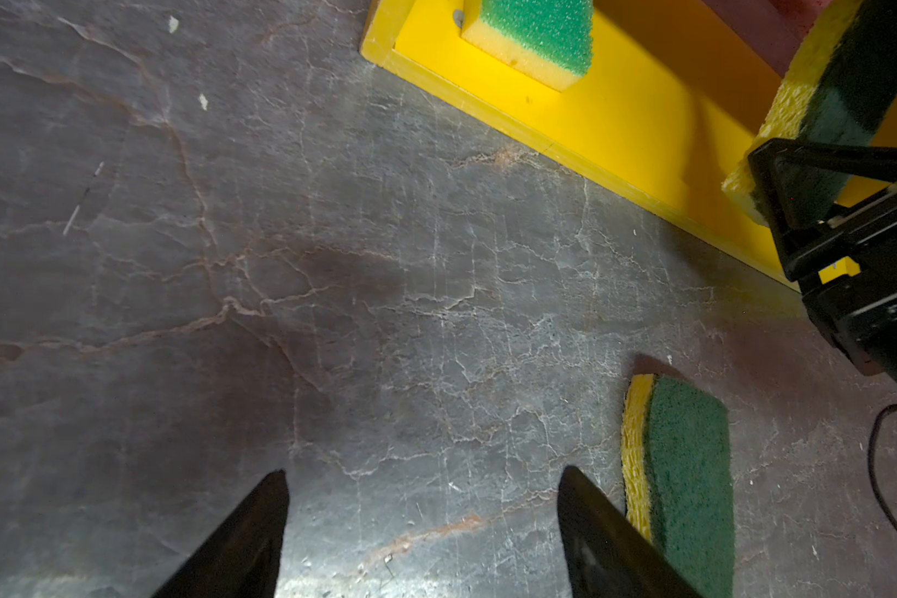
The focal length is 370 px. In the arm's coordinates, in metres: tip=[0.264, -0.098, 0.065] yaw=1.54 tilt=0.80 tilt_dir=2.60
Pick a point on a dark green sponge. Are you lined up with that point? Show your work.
Dark green sponge: at (856, 67)
Where the gripper would land if lowered vertically: (358, 445)
Offset right in the image ≈ 0.231 m
Offset up in the image ≈ 0.170 m
Image right, in the arm's axes = (cos(yaw), sin(yaw)) = (cos(1.54), sin(1.54)) = (0.031, 1.000)
Image up, in the arm's axes = (-sin(yaw), cos(yaw)) = (-1.000, 0.031)
Move = offset right × image right + offset up × image up = 0.231 × (0.031, 1.000) + 0.170 × (-1.000, 0.031) = (-0.163, 0.236) m
Goal = tip + move = (0.264, -0.098) + (-0.163, 0.236) = (0.101, 0.138) m
Length of the move = √((-0.163)² + 0.236²) = 0.287 m
Lined up (within 0.02 m)? 0.287 ≥ 0.02, so no
